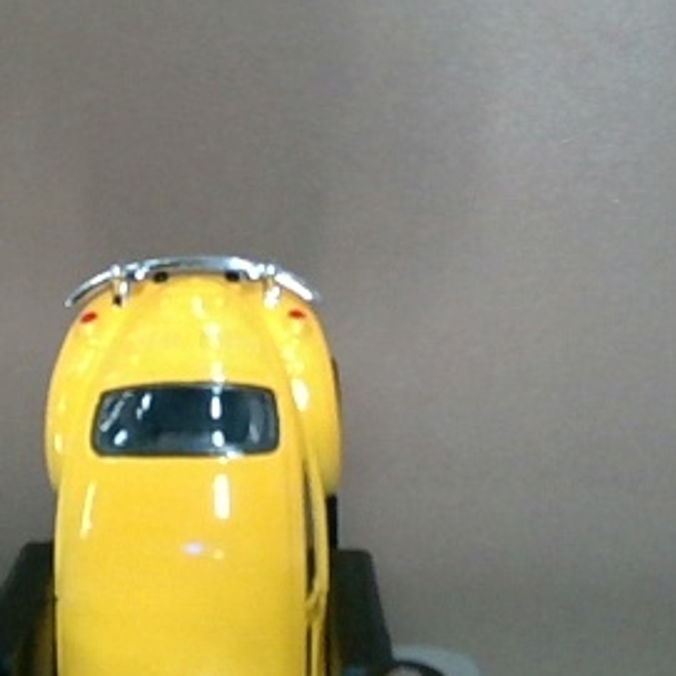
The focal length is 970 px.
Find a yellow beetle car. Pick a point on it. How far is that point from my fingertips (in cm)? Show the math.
Where the fingertips would meet: at (201, 604), depth ~ 16.4 cm
Yellow beetle car: at (195, 442), depth ~ 12.9 cm
Ahead = object depth - fingertip depth = 12.9 - 16.4 = -3.5 cm
Right of the fingertips ~ 0.2 cm
Down from the fingertips ~ -3.5 cm
Total distance = sqrt(ahead**2 + right**2 + down**2) = sqrt((-3.5)**2 + 0.2**2 + (-3.5)**2) = 5.0 cm
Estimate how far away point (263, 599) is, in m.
0.12
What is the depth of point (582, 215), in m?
0.21
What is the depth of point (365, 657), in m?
0.12
